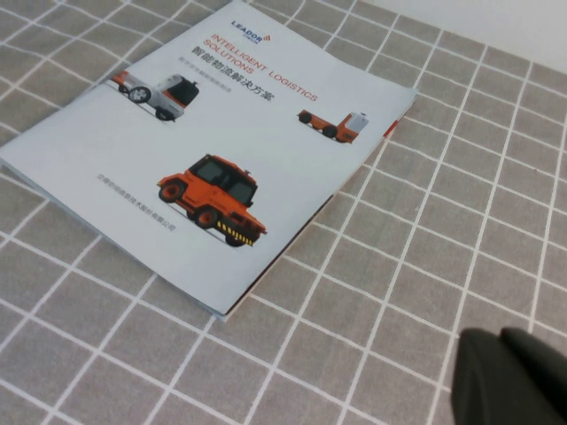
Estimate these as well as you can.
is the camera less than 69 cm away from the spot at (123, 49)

Yes.

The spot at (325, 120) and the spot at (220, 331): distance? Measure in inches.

8.7 in.

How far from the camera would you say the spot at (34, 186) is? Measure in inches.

15.2 in.

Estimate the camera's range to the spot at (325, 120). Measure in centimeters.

47.1 cm.

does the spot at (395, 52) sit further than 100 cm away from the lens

No.

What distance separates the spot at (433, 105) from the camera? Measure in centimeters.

50.8 cm.

